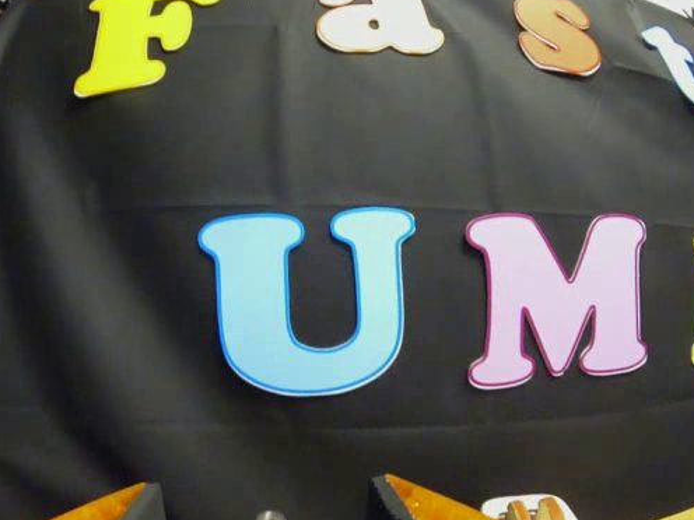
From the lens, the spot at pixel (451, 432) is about 63.7 cm away.
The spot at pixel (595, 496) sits 62.4 cm from the camera.
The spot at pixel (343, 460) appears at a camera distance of 61.7 cm.
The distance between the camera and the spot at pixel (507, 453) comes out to 63.5 cm.
